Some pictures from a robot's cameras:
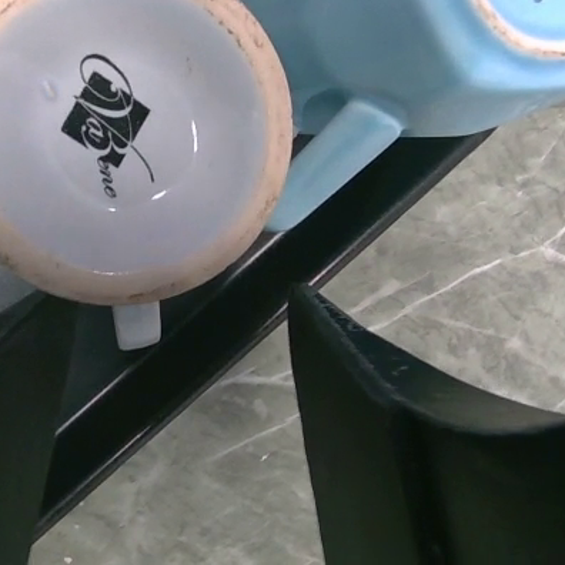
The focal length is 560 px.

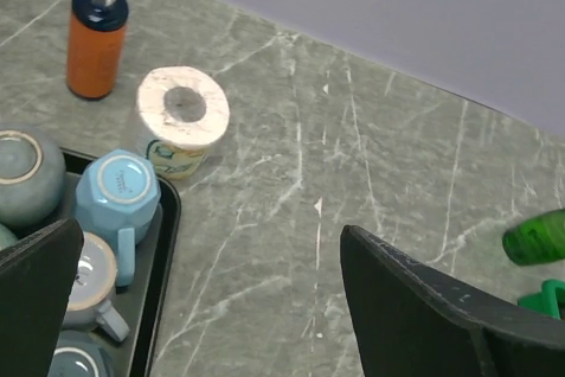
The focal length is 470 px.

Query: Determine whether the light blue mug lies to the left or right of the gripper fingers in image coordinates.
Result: left
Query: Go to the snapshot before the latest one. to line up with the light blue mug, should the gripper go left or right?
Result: right
